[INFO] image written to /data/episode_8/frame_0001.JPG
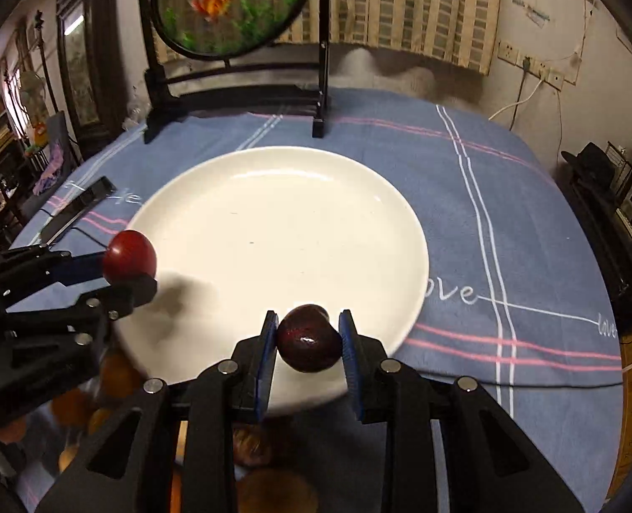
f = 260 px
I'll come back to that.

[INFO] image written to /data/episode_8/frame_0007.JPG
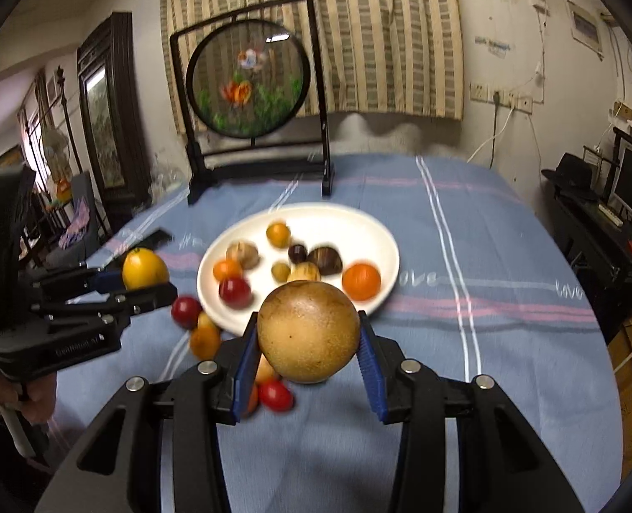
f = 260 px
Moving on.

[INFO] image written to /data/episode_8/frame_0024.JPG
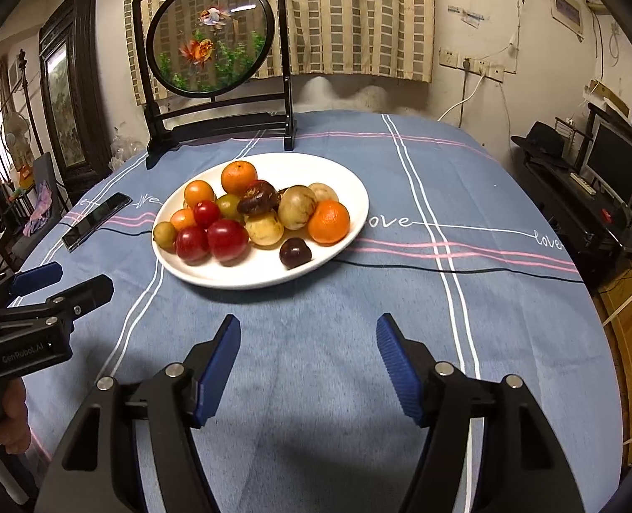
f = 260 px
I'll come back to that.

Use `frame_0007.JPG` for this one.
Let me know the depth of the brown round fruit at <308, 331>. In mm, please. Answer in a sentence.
The picture puts the brown round fruit at <308, 331> at a depth of 92 millimetres.

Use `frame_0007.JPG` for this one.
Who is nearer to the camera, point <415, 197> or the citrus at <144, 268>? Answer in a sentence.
Between point <415, 197> and the citrus at <144, 268>, the lens is nearest to the citrus at <144, 268>.

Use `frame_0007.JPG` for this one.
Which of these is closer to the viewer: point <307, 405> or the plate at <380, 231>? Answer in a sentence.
Point <307, 405> and the plate at <380, 231> differ in depth, and the closer of them is point <307, 405>.

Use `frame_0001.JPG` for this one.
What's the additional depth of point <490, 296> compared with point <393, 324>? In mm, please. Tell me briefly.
Relative to point <393, 324>, point <490, 296> is further back by 29 millimetres.

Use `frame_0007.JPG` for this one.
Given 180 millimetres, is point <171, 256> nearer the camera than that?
No.

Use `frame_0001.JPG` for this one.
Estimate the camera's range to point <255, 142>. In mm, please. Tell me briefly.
The z-distance from the camera to point <255, 142> is 346 millimetres.

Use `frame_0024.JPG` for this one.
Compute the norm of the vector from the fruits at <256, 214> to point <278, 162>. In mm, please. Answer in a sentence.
A string stretched from the fruits at <256, 214> to point <278, 162> would measure 159 millimetres.

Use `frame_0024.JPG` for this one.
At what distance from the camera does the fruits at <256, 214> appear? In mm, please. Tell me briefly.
The fruits at <256, 214> are at a depth of 241 millimetres.

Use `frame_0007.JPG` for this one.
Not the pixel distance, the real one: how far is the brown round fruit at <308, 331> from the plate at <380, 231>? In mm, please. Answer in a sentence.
The brown round fruit at <308, 331> and the plate at <380, 231> are 272 millimetres apart.

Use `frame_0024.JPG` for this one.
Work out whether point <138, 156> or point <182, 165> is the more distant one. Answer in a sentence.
Looking at point <138, 156> and point <182, 165>, the one further back is point <138, 156>.

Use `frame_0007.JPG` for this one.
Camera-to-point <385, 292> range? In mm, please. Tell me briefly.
From the lens, point <385, 292> is about 251 millimetres away.

